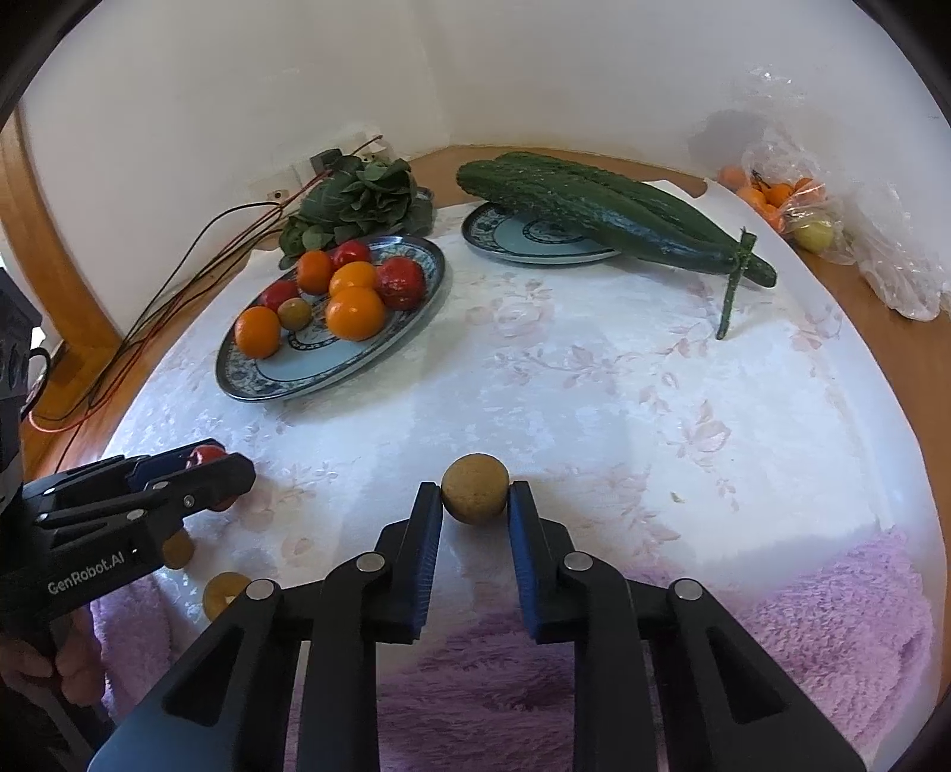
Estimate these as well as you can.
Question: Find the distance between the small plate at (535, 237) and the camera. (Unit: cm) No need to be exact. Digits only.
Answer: 25

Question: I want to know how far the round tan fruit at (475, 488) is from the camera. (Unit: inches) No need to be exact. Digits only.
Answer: 4

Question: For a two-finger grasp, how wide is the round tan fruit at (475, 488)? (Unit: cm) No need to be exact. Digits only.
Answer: 2

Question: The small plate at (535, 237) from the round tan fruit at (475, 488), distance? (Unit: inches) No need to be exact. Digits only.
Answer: 8

